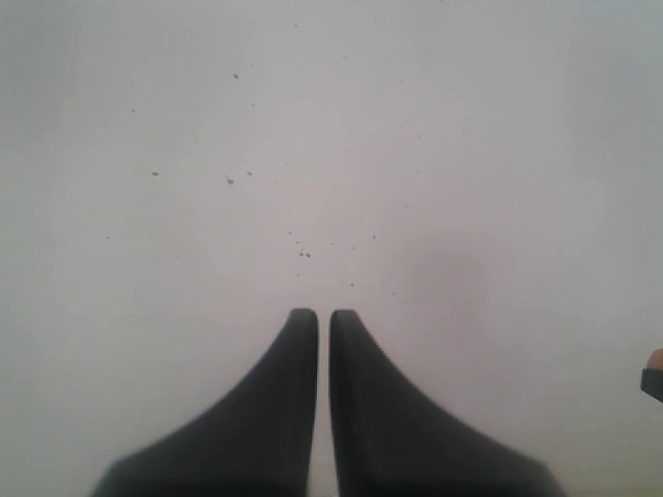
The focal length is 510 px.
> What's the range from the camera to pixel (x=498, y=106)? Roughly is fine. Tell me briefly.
646 millimeters from the camera.
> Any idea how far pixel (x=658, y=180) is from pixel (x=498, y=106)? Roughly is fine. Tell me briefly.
234 millimeters or so.
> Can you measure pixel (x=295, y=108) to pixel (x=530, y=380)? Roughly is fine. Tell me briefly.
469 millimeters or so.
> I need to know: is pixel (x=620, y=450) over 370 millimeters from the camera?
yes
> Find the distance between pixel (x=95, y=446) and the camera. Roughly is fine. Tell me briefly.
That's 620 millimeters.
